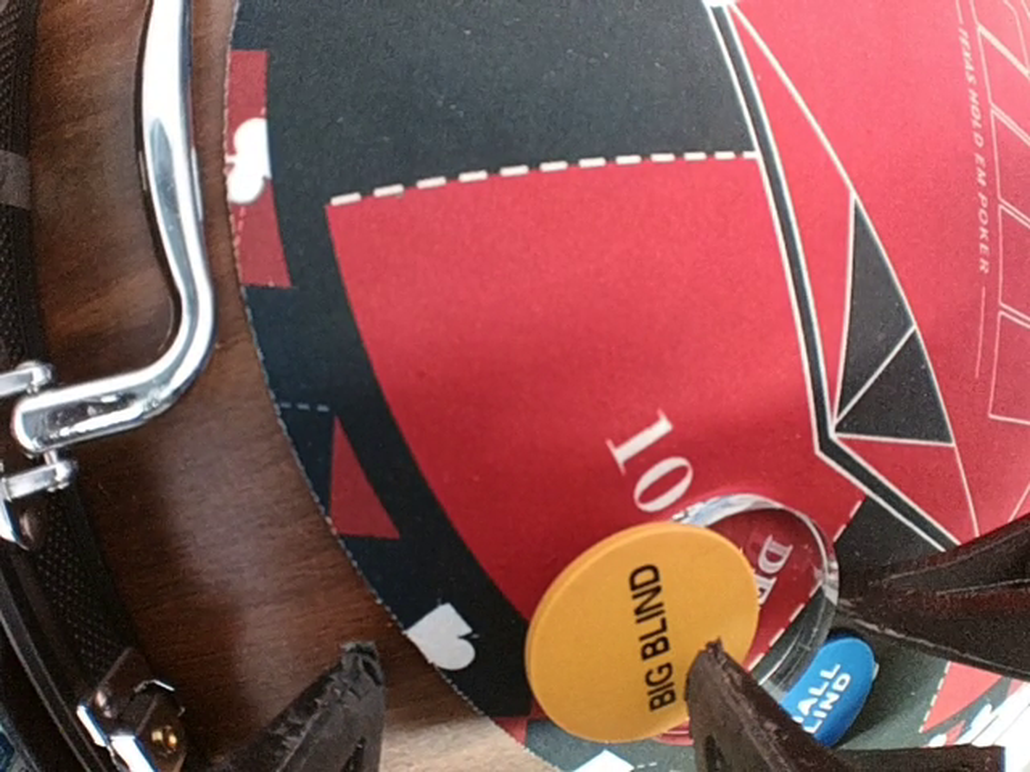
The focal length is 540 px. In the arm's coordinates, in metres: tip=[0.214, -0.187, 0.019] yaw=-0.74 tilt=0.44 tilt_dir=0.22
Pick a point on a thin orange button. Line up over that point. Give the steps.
Thin orange button: pixel (620, 628)
Spot straight below the gripper: (536, 680)
Gap right in the image ≈ 0.015 m
Gap up in the image ≈ 0.011 m
Image right, in the arm's axes = (cos(yaw), sin(yaw)) = (cos(-0.74), sin(-0.74)) = (0.738, -0.674)
Image up, in the arm's axes = (-sin(yaw), cos(yaw)) = (0.674, 0.738)
Move = gap right × image right + gap up × image up = 0.015 × (0.738, -0.674) + 0.011 × (0.674, 0.738) = (0.018, -0.002) m
Goal = tip + move = (0.214, -0.187) + (0.018, -0.002) = (0.232, -0.189) m
Length of the move = √(0.018² + (-0.002)²) = 0.018 m
Already lined up (within 0.02 m)? 0.018 < 0.02, so yes
